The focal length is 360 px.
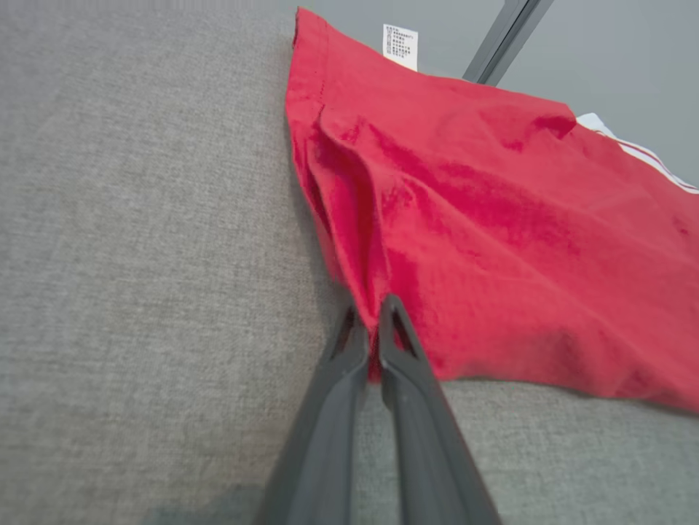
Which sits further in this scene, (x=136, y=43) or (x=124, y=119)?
(x=136, y=43)

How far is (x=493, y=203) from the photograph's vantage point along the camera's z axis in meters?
0.147

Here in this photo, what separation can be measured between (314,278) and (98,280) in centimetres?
5.9

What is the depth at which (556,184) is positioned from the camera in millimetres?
194

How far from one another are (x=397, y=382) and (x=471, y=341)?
0.047 m

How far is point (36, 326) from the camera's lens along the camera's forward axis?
0.091 metres

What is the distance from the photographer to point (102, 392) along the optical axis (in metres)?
0.088

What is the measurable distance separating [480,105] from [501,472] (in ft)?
0.622

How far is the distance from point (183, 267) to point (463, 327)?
0.282 ft

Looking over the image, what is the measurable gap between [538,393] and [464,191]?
0.267 ft

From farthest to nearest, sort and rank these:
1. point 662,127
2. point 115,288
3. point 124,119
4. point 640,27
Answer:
point 662,127 → point 640,27 → point 124,119 → point 115,288

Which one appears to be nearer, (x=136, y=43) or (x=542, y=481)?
(x=542, y=481)

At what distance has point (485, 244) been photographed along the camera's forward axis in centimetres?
12.8

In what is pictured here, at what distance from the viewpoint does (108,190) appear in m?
0.117

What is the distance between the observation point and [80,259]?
103 millimetres

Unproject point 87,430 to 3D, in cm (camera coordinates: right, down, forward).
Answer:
(-5.8, 3.7, 8.3)

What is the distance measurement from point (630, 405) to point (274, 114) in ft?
0.634

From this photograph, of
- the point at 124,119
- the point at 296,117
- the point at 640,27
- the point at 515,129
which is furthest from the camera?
the point at 640,27

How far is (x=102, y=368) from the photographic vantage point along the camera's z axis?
90mm

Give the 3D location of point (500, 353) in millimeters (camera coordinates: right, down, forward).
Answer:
(48, 29, 113)

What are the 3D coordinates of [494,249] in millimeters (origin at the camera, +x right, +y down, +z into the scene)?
(53, -5, 127)

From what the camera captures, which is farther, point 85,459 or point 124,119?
point 124,119

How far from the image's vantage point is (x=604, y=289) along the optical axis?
0.149 m
